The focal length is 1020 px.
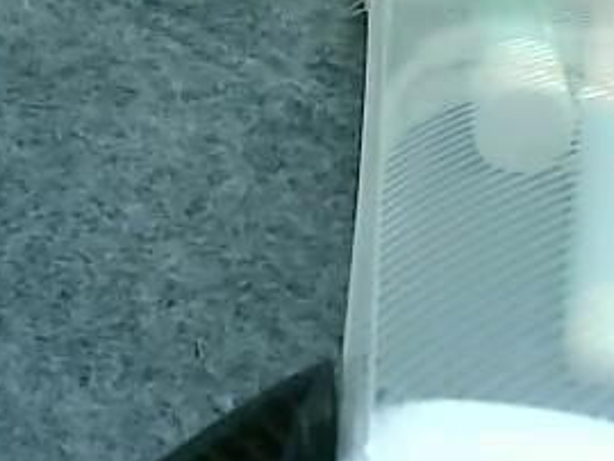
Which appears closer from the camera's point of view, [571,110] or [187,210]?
[571,110]

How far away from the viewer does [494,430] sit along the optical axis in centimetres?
11.5

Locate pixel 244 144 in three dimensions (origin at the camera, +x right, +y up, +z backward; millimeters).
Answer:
(-17, 23, -278)

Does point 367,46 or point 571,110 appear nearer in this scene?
point 571,110

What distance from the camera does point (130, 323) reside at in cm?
27.7

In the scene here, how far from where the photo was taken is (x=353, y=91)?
0.911 feet

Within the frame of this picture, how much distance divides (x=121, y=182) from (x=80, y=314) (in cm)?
3.7

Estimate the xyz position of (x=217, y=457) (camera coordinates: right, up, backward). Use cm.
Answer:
(-1.0, -2.6, -11.7)

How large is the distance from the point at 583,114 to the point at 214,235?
101mm

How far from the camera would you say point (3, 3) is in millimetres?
284

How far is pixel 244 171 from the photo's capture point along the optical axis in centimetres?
27.8

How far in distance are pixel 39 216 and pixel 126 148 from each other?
1.15 inches

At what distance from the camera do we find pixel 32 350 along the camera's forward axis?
278mm

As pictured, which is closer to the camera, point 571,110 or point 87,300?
point 571,110

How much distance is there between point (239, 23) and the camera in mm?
280

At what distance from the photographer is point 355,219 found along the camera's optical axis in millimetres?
275

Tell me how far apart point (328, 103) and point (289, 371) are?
0.073 meters

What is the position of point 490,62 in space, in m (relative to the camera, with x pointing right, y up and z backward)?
(0.046, 0.042, -0.256)

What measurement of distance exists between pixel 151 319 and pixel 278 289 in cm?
3.5

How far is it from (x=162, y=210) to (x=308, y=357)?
0.183 feet

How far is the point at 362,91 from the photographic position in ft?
0.911
